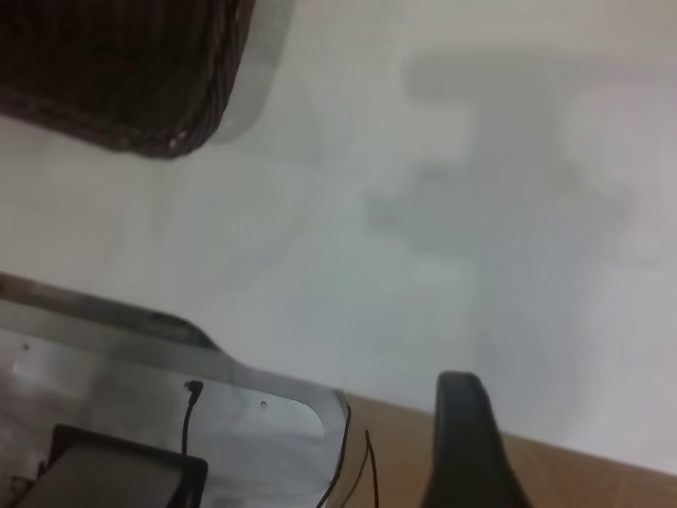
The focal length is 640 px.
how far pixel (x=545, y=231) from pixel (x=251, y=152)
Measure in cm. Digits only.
19.5

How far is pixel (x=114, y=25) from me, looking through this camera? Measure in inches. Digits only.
15.1

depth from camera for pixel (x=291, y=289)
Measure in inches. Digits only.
17.1

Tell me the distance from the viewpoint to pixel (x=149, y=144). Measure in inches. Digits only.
12.7

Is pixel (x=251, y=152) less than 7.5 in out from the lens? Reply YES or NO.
NO.

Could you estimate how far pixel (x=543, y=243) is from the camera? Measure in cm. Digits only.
41.5

